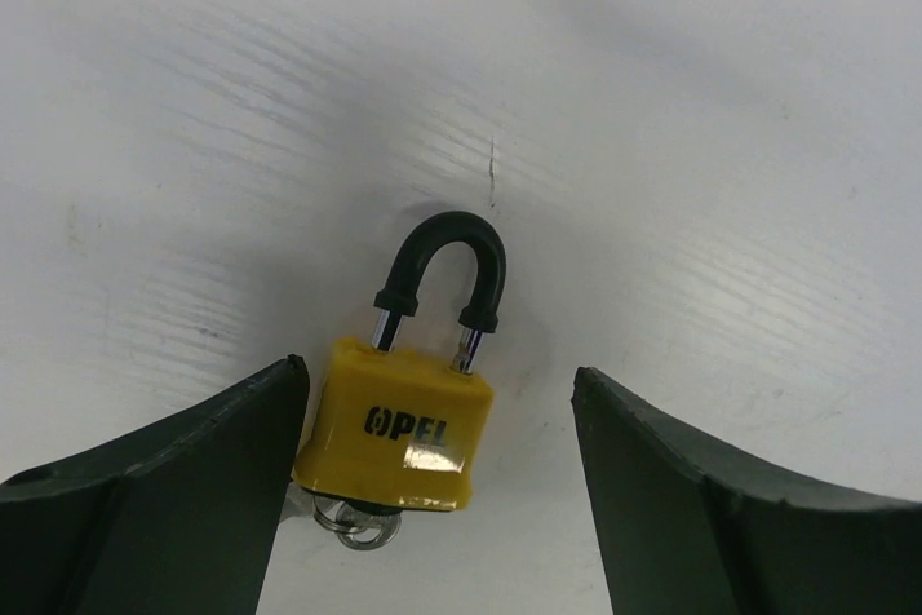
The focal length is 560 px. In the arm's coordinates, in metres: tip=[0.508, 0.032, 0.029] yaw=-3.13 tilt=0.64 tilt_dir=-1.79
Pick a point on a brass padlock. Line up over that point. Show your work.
Brass padlock: pixel (385, 459)
Where the gripper would land: (437, 375)
Gap right in the image: about -0.015 m
Gap up in the image: about -0.017 m
Image right, in the arm's axes = (cos(yaw), sin(yaw)) = (cos(-3.13), sin(-3.13)) = (-1.000, -0.012)
Image up, in the arm's axes = (-sin(yaw), cos(yaw)) = (0.012, -1.000)
Move = gap right * image right + gap up * image up = -0.015 * (-1.000, -0.012) + (-0.017) * (0.012, -1.000) = (0.015, 0.017) m
Target = tip + move = (0.508, 0.032) + (0.015, 0.017) = (0.523, 0.049) m
Distance to move = sqrt(0.015^2 + 0.017^2) = 0.023 m
Lined up before moving (within 0.02 m)? 0.023 >= 0.02, so no
